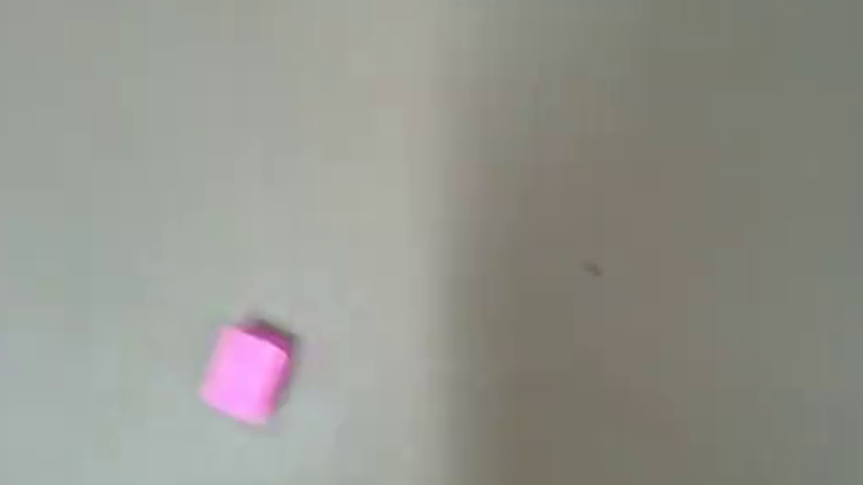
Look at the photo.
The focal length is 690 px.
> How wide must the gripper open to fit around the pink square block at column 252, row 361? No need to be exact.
about 3 cm
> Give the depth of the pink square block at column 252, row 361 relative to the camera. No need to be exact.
about 27 cm
